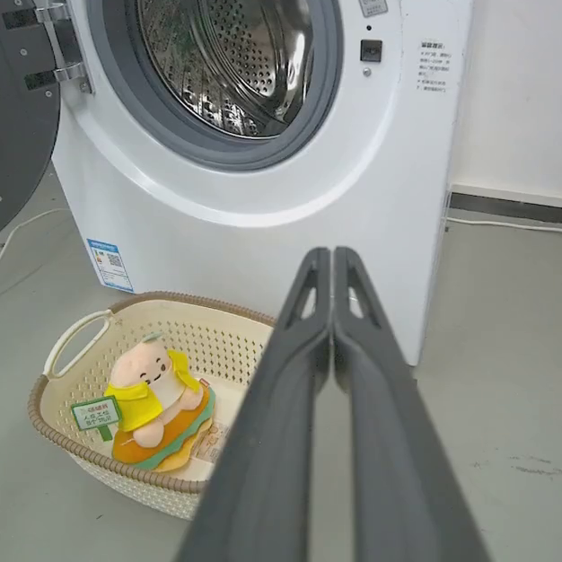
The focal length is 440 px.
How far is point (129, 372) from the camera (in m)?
0.53
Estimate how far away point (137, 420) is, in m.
0.53
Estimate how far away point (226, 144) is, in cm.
62.1
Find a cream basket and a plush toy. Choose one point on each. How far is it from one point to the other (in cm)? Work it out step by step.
Cream basket: at (213, 329), depth ~ 64.7 cm
Plush toy: at (165, 401), depth ~ 54.5 cm
Difference across the image ~ 7.6 cm
Depth difference = 64.7 - 54.5 = 10.2 cm
Total distance = sqrt(difference across the image**2 + depth difference**2) = sqrt(7.6**2 + 10.2**2) = 12.7 cm
